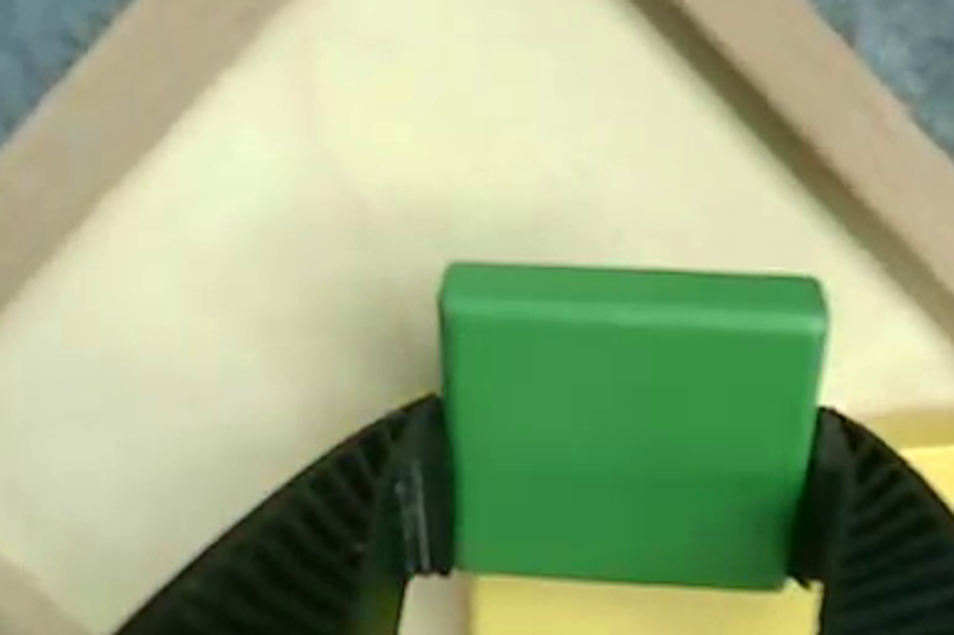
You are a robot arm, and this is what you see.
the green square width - 3.6 centimeters
